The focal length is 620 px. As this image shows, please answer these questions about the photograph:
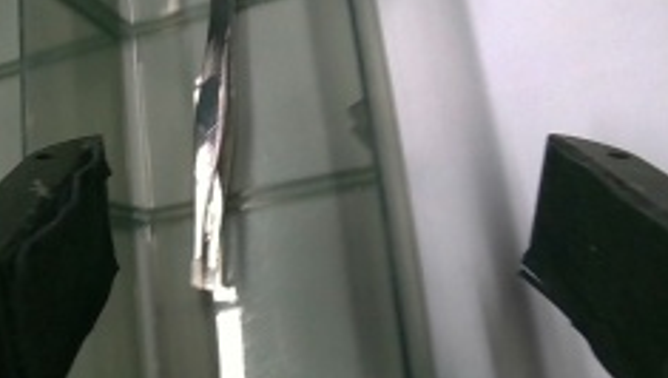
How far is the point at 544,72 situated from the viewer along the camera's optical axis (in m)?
0.129

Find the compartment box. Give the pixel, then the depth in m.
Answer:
(109, 49), 0.145 m

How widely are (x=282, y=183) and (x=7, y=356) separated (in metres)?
0.077

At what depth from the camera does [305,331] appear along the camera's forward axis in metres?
0.132

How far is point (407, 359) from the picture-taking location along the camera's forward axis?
4.80 inches

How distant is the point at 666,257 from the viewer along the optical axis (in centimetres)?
7.3

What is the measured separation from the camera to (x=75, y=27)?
13.2 centimetres

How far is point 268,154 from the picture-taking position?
0.458 feet

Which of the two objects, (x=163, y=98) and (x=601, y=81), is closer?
(x=601, y=81)

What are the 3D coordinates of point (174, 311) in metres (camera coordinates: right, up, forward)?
(-0.037, -0.028, 0.139)

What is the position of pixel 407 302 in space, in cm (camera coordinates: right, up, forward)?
(1.4, -2.3, 12.5)

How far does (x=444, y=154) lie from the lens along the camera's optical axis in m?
0.131

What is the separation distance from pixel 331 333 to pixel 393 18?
7.0 cm

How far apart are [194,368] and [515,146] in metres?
0.084

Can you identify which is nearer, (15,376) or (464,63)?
(15,376)

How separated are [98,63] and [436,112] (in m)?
0.078

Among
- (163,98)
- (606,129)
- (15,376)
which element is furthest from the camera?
(163,98)

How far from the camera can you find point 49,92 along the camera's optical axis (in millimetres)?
120
